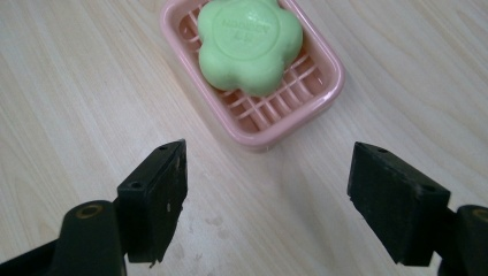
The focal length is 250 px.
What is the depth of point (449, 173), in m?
0.172
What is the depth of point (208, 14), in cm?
14.7
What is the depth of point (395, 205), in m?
0.072
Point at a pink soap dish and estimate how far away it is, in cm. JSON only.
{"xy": [258, 119], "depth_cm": 17.3}
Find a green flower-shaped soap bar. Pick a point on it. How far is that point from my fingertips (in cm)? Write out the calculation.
Where the fingertips would meet: at (263, 152), depth ≈ 11.2 cm
Green flower-shaped soap bar: at (250, 31), depth ≈ 14.2 cm
Forward = object depth - fingertip depth = 14.2 - 11.2 = 3.0 cm
Right of the fingertips ≈ -0.5 cm
Down from the fingertips ≈ -6.7 cm
Straight-line distance = sqrt(forward^2 + right^2 + down^2) = sqrt(3.0^2 + (-0.5)^2 + (-6.7)^2) = 7.4 cm
